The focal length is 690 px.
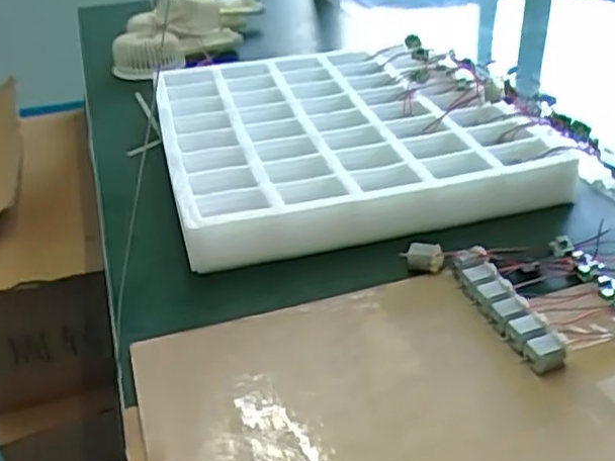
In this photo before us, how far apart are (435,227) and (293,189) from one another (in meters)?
0.113

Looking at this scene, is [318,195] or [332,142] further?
[332,142]

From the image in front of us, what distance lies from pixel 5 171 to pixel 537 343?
41.54 inches

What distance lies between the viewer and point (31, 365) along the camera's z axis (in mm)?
1089

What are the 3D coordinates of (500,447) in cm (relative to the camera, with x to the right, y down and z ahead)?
(9.9, 11.2, 35.2)

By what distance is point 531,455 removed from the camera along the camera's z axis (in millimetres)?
347

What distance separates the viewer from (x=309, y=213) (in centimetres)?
49.1

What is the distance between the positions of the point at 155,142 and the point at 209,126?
0.101 metres

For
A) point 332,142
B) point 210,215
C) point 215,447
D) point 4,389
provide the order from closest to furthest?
point 215,447, point 210,215, point 332,142, point 4,389

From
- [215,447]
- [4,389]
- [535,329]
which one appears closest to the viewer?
[215,447]

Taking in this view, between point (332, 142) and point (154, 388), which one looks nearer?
point (154, 388)

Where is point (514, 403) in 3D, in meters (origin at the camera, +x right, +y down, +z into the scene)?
(0.114, 0.096, 0.377)

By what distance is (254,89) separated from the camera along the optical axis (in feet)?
2.284

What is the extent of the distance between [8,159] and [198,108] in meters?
0.663

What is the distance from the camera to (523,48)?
4.417 feet

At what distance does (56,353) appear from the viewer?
106.9 centimetres

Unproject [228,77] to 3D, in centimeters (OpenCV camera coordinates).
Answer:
(-8.3, -16.1, 73.4)

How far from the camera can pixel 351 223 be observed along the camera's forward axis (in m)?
0.505

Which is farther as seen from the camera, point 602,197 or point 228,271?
point 602,197

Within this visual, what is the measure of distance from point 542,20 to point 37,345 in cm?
104.5

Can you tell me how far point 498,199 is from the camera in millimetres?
528

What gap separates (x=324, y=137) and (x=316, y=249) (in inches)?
4.58

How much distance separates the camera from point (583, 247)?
1.615 ft
